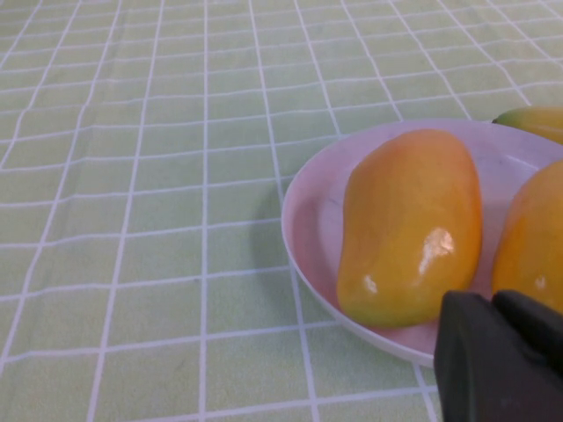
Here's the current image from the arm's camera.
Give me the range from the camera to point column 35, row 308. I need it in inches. 11.1 in.
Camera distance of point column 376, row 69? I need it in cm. 45.2 cm.
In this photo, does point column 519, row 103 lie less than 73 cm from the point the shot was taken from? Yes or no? Yes.
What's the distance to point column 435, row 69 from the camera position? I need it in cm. 44.6 cm.
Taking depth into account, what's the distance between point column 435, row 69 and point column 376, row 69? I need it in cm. 4.9 cm.
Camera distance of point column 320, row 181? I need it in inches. 12.9 in.
